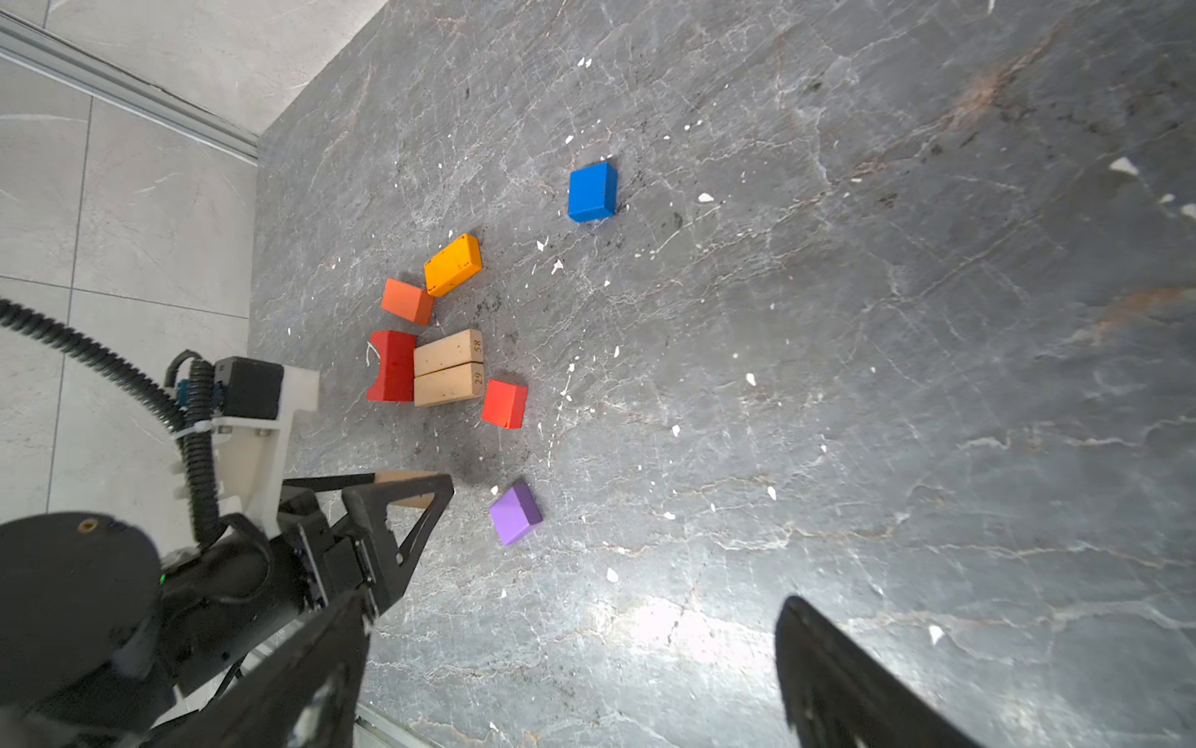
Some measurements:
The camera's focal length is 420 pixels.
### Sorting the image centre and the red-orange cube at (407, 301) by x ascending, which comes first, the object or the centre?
the object

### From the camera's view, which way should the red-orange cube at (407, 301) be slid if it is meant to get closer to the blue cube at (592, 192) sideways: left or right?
right

